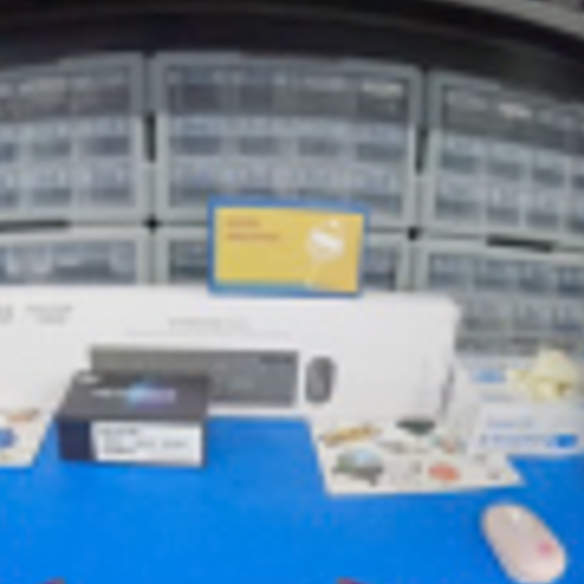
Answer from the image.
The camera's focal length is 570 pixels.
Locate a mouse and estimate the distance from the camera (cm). (528, 541), 40.2 centimeters
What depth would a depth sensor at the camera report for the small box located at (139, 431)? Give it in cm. Its depth is about 50.4 centimeters.
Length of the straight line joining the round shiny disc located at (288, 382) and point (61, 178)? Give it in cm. The camera can't see the round shiny disc from here.
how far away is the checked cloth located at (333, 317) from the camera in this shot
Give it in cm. This image doesn't seem to have a checked cloth in it.
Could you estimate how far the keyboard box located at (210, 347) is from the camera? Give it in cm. The depth is 58.5 centimeters.
